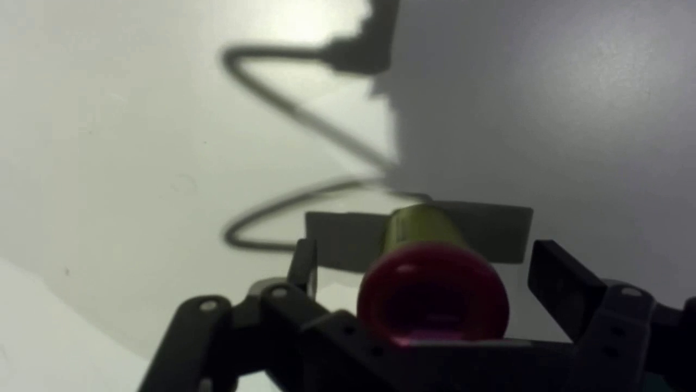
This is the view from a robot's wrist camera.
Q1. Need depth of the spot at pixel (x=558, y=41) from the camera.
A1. around 15.0 centimetres

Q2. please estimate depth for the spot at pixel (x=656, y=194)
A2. around 16.8 centimetres

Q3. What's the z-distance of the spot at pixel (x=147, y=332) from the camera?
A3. around 22.4 centimetres

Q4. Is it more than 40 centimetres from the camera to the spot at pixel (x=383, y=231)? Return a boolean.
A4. false

